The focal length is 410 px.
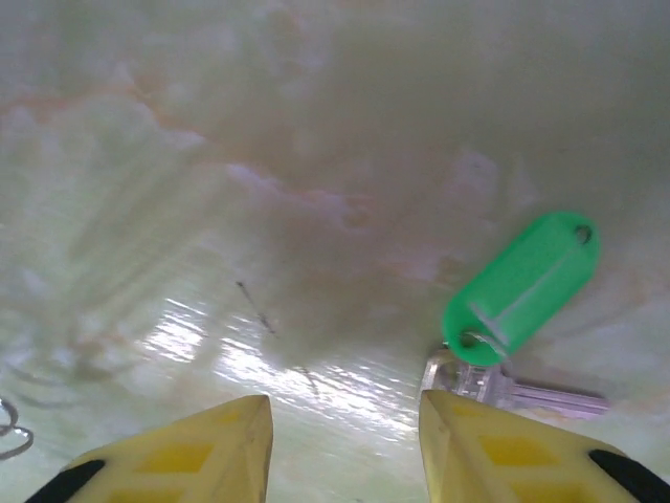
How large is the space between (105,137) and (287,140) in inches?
2.02

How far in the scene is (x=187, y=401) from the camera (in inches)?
4.93

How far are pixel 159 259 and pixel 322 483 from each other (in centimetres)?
8.5

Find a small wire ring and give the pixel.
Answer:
[8, 429]

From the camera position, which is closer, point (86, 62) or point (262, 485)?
point (262, 485)

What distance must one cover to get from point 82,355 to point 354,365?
0.084 metres

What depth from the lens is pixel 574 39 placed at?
9.9cm

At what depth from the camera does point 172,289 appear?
0.119 m

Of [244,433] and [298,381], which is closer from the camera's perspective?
[244,433]

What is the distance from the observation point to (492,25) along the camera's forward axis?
0.100 m

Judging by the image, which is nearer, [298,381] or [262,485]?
[262,485]

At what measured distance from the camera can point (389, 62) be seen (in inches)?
4.07

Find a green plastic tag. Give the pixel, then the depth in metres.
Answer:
[523,283], 0.105 metres

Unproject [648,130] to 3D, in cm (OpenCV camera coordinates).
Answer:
(7.9, -3.1, 10.2)

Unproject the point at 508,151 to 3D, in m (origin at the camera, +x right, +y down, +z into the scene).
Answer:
(0.044, -0.026, 0.105)

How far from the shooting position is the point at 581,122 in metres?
0.103

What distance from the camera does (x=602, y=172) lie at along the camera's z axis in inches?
4.12

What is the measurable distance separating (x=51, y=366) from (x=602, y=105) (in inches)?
6.86

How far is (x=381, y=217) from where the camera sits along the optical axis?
4.37 inches
